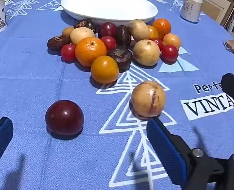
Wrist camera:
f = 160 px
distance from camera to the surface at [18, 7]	16in
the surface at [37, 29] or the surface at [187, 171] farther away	The surface at [37, 29]
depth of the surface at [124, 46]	11in
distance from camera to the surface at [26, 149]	6in
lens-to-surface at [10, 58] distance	9in
